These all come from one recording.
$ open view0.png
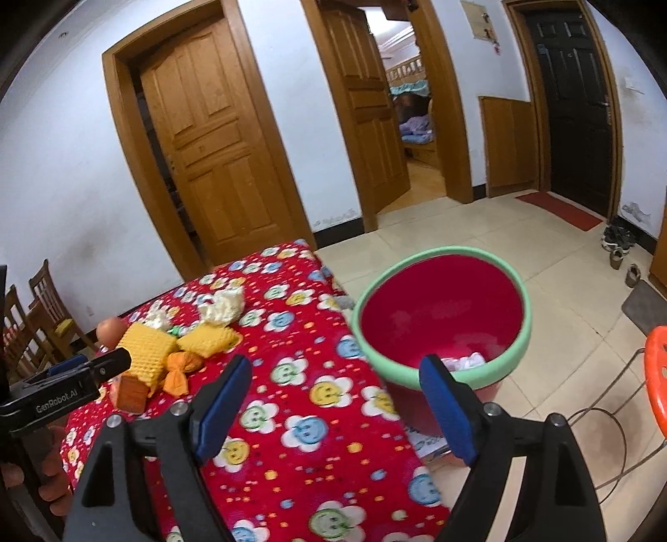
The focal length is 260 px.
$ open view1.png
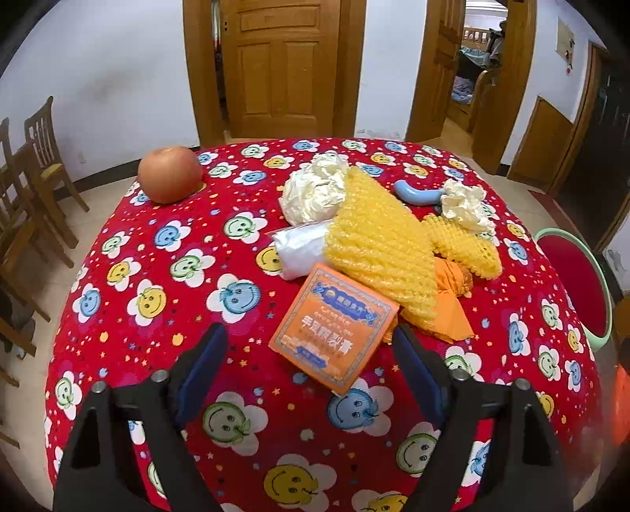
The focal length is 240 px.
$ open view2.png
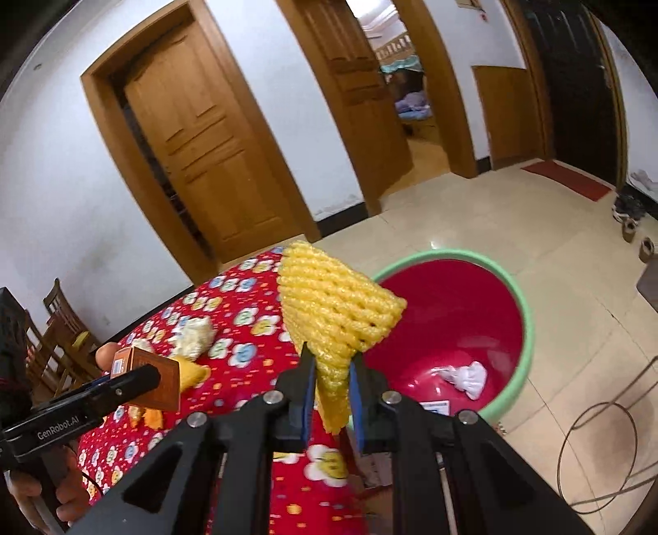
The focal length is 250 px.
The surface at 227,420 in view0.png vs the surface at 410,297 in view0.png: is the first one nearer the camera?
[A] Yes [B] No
A
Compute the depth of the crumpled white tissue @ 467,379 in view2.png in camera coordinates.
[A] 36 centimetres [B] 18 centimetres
A
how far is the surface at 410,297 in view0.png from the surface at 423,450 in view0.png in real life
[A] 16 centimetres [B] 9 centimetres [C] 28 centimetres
C
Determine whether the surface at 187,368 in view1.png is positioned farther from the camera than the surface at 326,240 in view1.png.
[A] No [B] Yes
A
